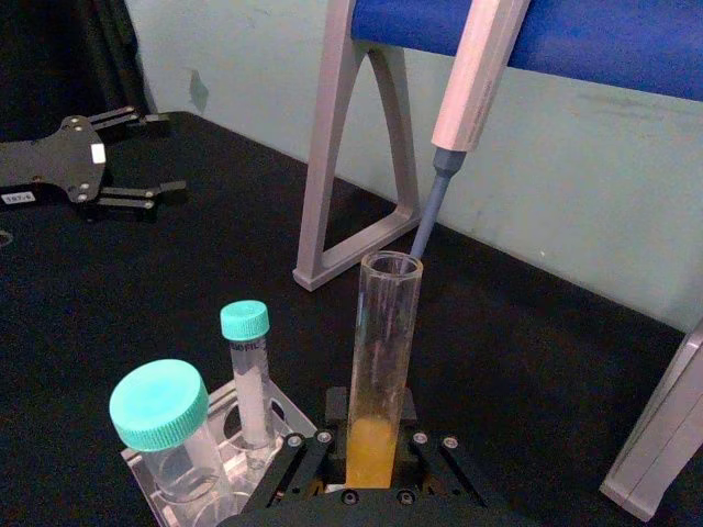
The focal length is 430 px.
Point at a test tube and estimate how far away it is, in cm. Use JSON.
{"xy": [377, 430], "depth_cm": 13.4}
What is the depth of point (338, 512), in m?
0.097
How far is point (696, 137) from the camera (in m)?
0.290
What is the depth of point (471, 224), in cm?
45.7
